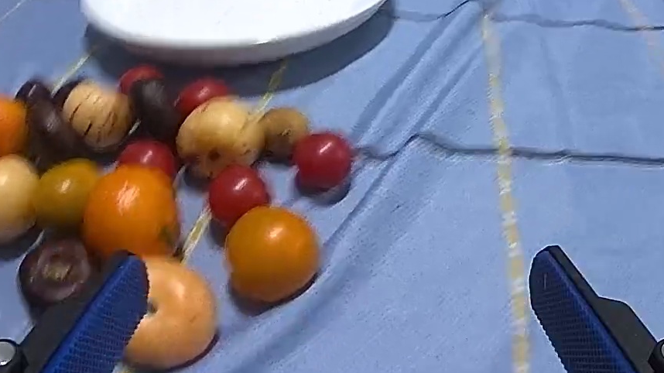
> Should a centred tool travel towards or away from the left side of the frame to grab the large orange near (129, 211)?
towards
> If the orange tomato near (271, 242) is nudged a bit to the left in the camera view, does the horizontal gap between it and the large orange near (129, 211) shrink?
yes
